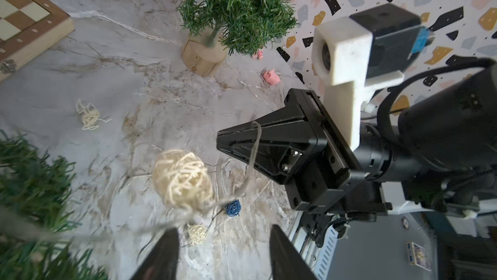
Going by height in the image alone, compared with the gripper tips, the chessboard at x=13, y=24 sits higher.
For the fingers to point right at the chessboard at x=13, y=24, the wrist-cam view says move up.
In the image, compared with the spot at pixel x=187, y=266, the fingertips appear higher.
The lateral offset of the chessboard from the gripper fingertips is 309 millimeters to the left.
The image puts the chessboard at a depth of 274 millimeters.
